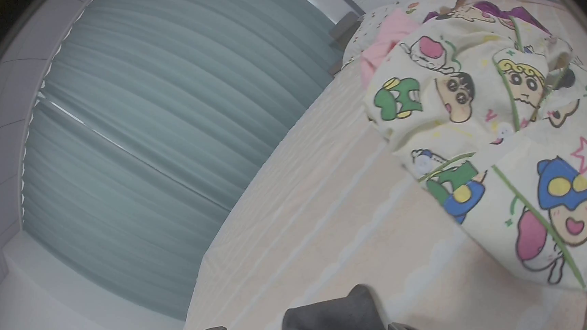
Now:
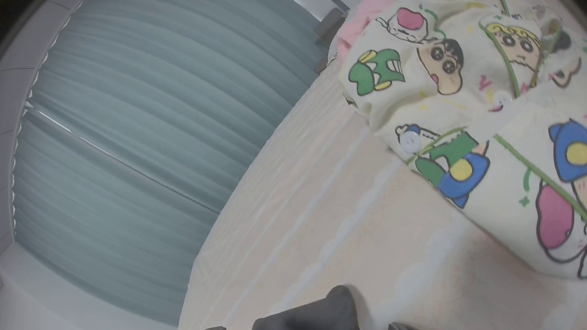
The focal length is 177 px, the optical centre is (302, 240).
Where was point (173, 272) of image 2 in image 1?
[181, 266]
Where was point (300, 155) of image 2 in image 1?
[317, 160]
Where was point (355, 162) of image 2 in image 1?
[371, 174]
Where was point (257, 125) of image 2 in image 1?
[269, 124]
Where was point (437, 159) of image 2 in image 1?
[444, 183]
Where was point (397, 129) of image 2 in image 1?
[413, 152]
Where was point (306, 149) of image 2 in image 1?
[323, 156]
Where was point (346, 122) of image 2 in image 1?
[363, 133]
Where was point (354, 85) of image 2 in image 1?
[379, 109]
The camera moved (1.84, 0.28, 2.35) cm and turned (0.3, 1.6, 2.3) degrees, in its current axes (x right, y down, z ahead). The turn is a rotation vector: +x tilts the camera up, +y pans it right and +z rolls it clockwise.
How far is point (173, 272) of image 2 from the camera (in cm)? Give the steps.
Same point in image 1: (181, 266)
Lens distortion: too large to triangulate
Estimated depth: about 146.0 cm
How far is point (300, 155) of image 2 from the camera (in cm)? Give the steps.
Same point in image 1: (317, 160)
Lens distortion: small
Without the rotation = (317, 160) rotated by (-0.3, -1.6, -2.3) degrees = (309, 161)
Disparity in x = 309 - 300 = 9 px, too small to triangulate
Estimated depth: about 33.1 cm
